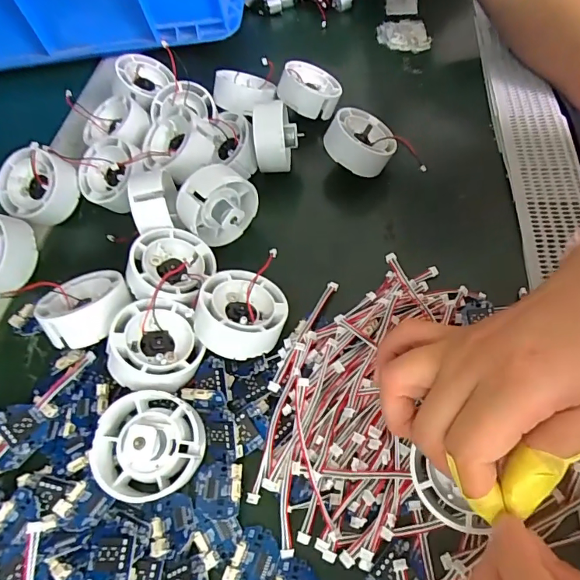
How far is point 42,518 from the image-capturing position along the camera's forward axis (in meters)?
0.235

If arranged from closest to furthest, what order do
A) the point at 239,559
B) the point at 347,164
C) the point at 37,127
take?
the point at 239,559, the point at 347,164, the point at 37,127

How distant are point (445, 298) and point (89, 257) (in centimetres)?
28.7

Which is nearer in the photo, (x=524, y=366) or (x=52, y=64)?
(x=524, y=366)

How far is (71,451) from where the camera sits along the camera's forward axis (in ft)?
0.836

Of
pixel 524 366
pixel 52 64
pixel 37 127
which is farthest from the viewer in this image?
pixel 37 127

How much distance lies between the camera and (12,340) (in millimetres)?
302

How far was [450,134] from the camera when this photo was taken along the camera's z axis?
542mm

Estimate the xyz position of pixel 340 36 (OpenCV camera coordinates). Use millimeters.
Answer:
(58, -290, 498)

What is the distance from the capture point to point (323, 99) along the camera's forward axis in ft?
1.224

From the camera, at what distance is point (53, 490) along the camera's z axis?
0.241 meters

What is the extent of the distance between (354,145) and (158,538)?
279 mm

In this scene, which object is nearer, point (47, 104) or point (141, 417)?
point (141, 417)

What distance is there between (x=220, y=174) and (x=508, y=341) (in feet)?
0.692

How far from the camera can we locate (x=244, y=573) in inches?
8.48

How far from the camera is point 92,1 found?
0.427 m

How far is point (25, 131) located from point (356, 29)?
16.28 inches

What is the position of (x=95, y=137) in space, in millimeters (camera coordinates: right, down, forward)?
(-162, -128, 376)

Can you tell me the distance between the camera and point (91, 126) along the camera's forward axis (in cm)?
38.1

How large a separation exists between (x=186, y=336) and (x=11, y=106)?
17.32 inches

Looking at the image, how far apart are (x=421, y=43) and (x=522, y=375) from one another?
16.43 inches

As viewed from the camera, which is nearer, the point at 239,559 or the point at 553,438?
the point at 553,438

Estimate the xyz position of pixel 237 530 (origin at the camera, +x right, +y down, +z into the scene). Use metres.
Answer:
(-0.026, 0.123, 0.226)
